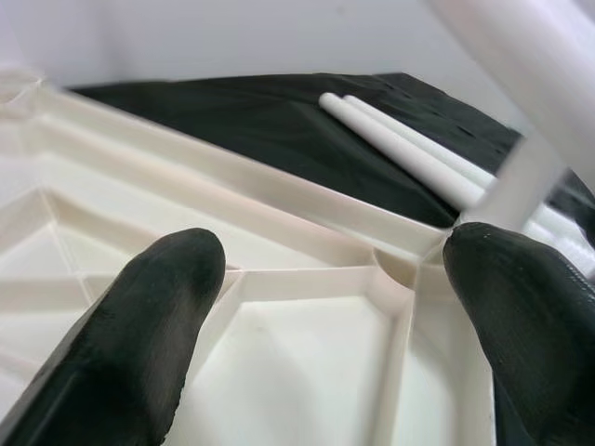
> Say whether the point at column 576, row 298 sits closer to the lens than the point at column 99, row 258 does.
Yep
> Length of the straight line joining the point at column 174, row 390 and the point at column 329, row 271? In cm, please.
15.3
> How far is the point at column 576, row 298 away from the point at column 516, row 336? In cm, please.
1.4
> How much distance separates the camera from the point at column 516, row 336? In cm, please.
7.2
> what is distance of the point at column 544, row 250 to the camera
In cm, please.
7.3
